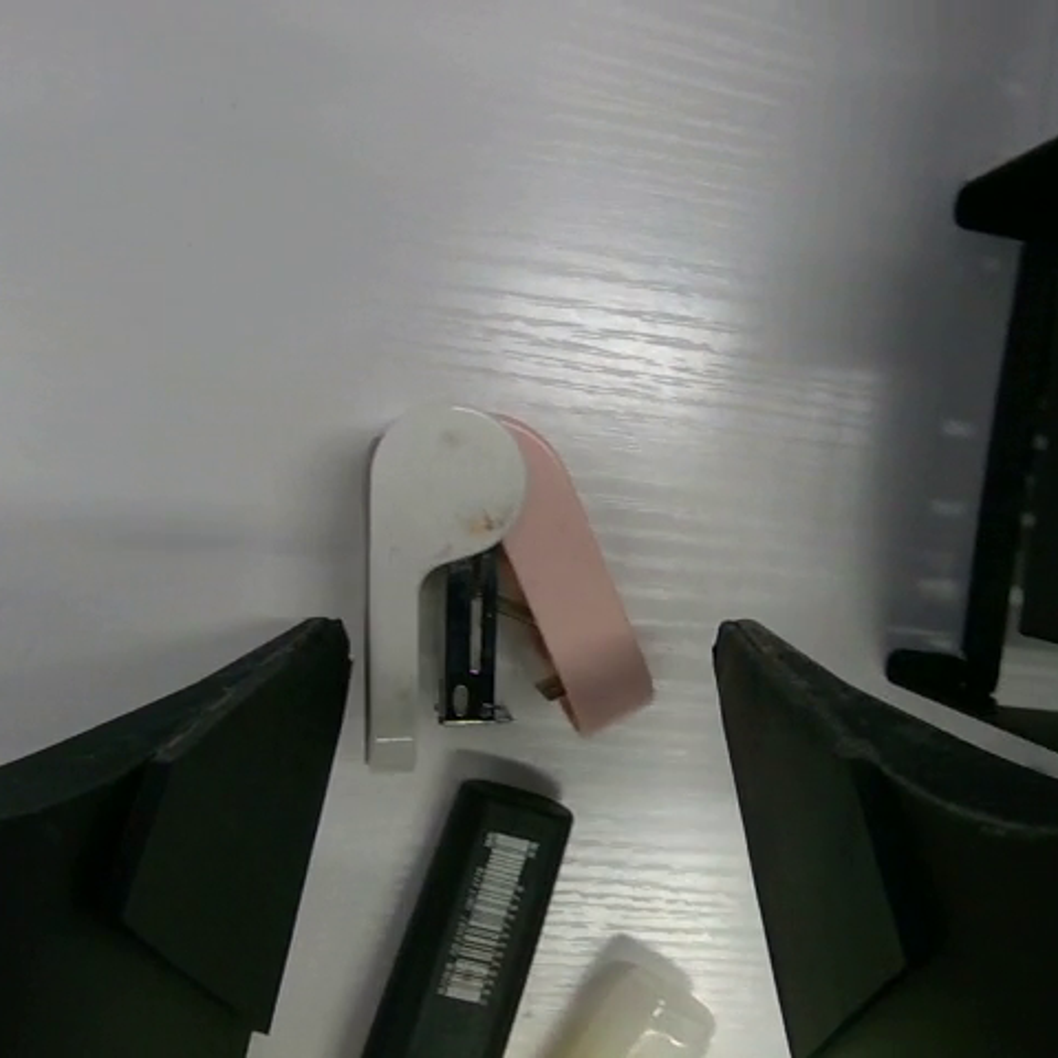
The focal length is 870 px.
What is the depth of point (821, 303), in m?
0.18
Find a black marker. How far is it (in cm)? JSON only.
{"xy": [472, 924], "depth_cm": 15.9}
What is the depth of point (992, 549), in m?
0.18
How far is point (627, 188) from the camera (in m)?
0.17
